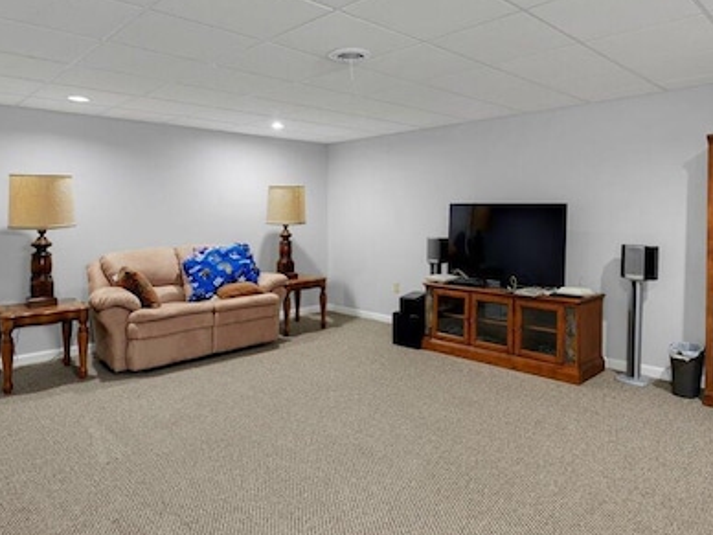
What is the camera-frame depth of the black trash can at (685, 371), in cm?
374.4
